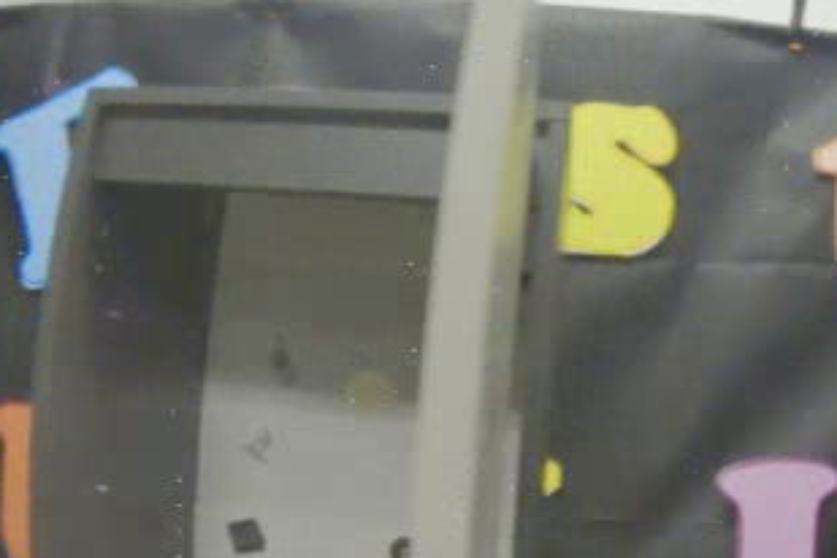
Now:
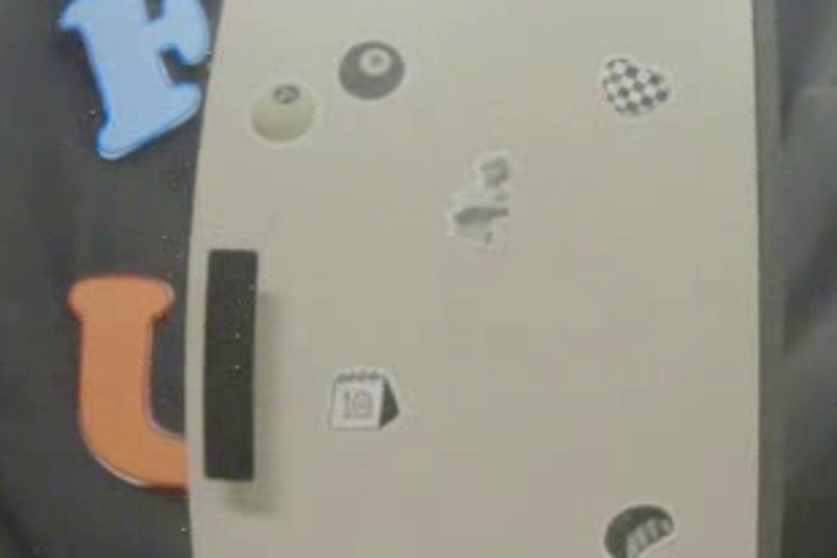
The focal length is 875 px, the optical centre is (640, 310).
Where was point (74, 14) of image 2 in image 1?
[3, 137]
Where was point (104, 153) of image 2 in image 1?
[24, 282]
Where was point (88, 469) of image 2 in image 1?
out of view
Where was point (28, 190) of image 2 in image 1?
out of view
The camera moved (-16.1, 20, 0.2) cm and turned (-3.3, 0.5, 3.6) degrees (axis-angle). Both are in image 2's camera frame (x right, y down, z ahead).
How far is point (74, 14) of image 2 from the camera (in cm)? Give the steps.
Same point in image 1: (3, 137)
Lens distortion: too large to triangulate
Depth ≈ 102.6 cm
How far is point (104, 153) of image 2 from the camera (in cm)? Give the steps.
Same point in image 1: (24, 282)
Lens distortion: too large to triangulate
Depth ≈ 102.1 cm
